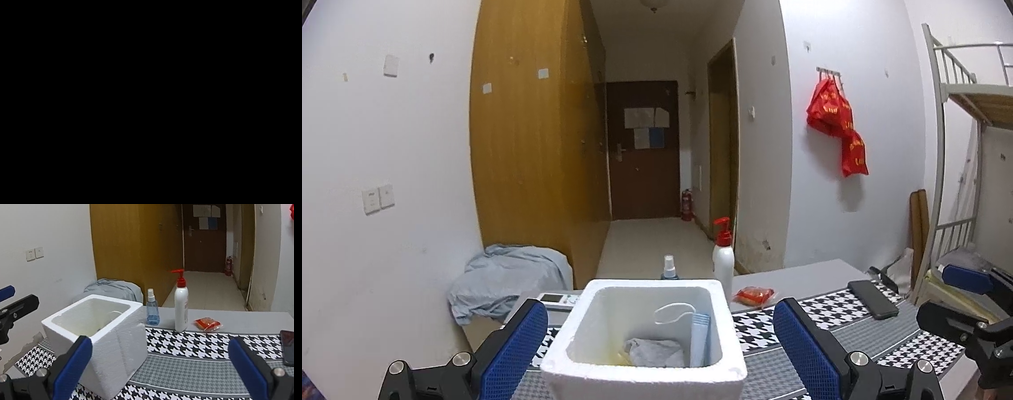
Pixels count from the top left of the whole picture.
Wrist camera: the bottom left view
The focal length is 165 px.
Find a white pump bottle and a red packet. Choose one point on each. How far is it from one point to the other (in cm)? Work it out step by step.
White pump bottle: at (181, 307), depth ~ 49.1 cm
Red packet: at (207, 324), depth ~ 51.2 cm
Difference in the image plane ~ 10.6 cm
Depth difference = 51.2 - 49.1 = 2.1 cm
Distance = sqrt(difference in the image plane**2 + depth difference**2) = sqrt(10.6**2 + 2.1**2) = 10.8 cm
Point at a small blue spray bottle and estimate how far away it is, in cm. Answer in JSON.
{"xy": [152, 311], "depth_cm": 56.1}
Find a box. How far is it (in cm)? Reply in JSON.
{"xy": [106, 343], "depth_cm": 26.1}
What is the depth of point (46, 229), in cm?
104.8
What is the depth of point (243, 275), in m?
2.65
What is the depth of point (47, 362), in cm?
37.3
